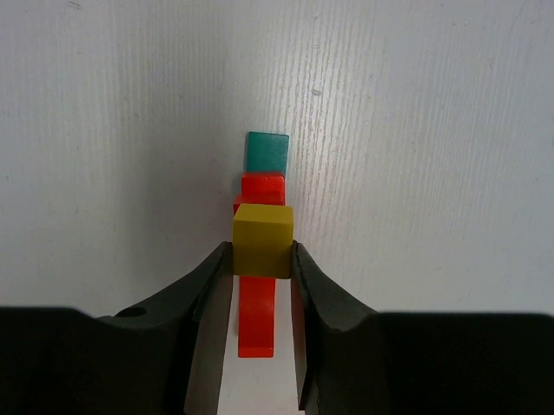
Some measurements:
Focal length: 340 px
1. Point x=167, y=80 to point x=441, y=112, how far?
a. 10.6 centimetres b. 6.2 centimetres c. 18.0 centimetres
c
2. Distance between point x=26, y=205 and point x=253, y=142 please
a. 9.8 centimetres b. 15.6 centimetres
b
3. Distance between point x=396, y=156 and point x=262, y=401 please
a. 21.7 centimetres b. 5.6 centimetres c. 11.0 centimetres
a
